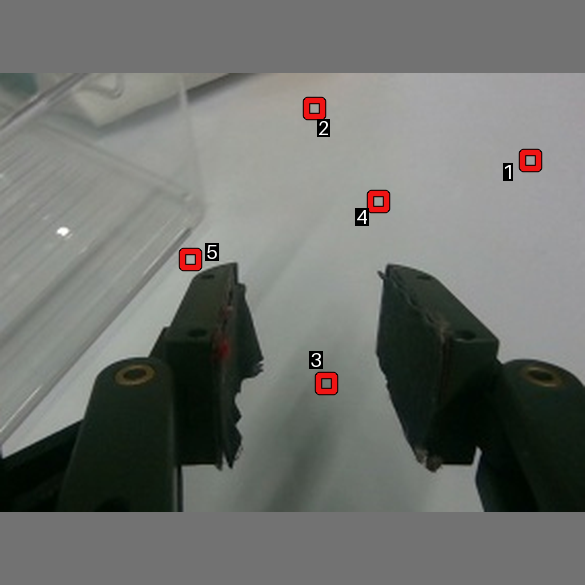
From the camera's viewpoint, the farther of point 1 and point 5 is point 1.
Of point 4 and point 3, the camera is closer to point 3.
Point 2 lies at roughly 21.6 centimetres from the camera.
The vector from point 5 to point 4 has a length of 8.0 centimetres.
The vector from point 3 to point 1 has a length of 14.2 centimetres.
